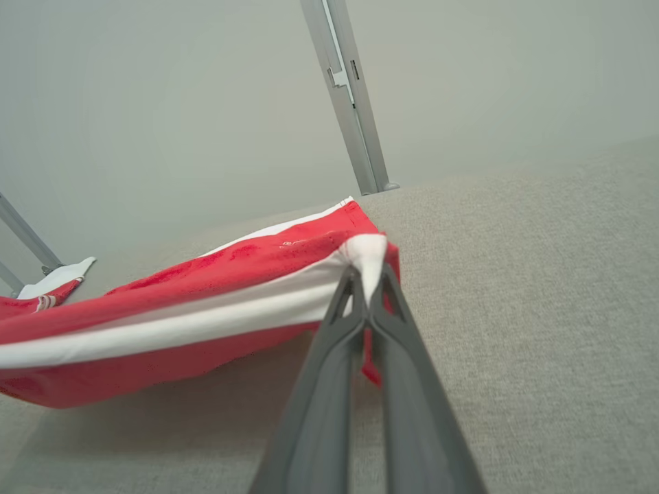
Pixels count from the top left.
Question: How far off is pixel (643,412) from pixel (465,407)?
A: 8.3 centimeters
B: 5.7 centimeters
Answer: A

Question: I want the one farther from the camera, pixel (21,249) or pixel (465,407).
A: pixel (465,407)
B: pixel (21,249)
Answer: B

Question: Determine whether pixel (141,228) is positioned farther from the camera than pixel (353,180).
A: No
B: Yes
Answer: B

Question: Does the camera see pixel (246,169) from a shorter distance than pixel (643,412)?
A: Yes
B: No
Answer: B

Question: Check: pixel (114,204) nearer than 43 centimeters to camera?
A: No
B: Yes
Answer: A

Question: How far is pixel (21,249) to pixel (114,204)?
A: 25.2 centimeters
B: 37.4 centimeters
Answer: B

